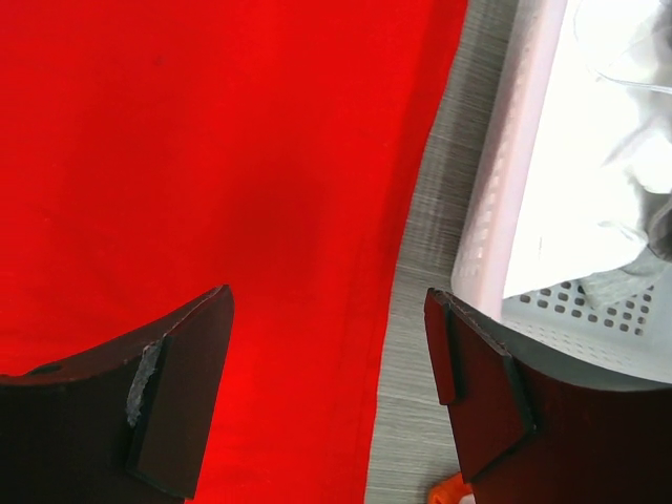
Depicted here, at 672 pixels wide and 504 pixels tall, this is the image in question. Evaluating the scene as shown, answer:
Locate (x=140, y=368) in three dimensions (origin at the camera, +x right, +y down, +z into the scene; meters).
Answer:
(-0.040, 0.023, 0.082)

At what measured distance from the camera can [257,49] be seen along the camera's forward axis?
26.8 cm

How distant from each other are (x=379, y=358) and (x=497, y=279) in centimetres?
12.1

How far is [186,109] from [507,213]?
20.1cm

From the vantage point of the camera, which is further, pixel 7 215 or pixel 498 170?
pixel 7 215

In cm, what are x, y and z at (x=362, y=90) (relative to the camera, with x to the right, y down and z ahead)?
(1.7, -11.2, 28.5)

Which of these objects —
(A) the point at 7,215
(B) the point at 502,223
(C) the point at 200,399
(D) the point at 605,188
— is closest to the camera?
(C) the point at 200,399

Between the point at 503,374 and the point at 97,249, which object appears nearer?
the point at 503,374

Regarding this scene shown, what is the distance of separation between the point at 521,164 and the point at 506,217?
2.8 cm

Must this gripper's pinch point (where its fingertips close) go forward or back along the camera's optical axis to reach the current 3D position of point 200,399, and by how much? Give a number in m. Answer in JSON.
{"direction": "back", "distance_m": 0.033}

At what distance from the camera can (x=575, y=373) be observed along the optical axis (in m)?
0.076

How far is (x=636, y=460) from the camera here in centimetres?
5.3

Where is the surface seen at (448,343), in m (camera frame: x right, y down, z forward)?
(0.035, 0.029, 0.129)

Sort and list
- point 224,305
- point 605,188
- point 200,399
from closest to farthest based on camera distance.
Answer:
1. point 200,399
2. point 224,305
3. point 605,188

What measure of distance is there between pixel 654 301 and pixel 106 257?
411 millimetres

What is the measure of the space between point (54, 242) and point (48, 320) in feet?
0.153

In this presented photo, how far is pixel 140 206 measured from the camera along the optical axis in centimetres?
25.2

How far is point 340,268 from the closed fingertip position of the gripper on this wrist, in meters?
0.131

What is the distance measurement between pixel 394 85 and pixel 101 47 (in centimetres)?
18.9

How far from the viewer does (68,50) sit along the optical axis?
24.3cm

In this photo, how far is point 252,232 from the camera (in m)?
0.267

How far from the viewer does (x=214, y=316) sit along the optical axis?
12.9cm

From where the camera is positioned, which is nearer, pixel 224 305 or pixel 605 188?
pixel 224 305

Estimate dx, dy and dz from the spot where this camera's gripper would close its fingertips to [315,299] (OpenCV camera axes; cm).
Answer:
(-1.2, 1.4, 12.7)

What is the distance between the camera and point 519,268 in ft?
0.917

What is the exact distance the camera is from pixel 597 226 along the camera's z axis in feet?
0.906

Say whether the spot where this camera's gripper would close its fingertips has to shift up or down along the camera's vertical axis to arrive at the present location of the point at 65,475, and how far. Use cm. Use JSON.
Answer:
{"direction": "down", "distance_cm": 1.7}
